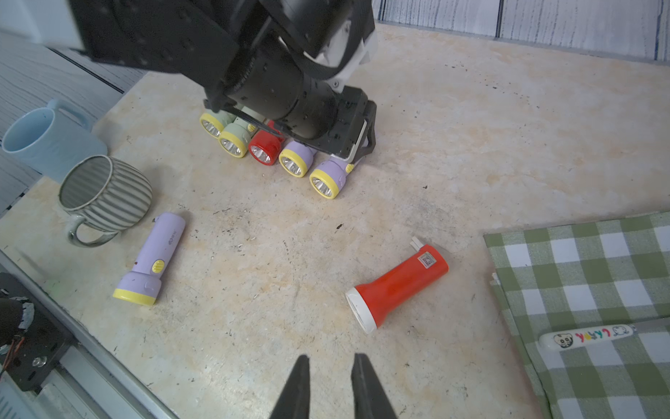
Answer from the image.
The real-world distance between the spot at pixel 362,383 and the spot at pixel 303,231 is approximately 27.0cm.
With the spot at pixel 123,30 set to zero depth, the spot at pixel 92,345 sits at 18.3cm.
The range from the camera to the spot at pixel 303,231 is 33.8cm.
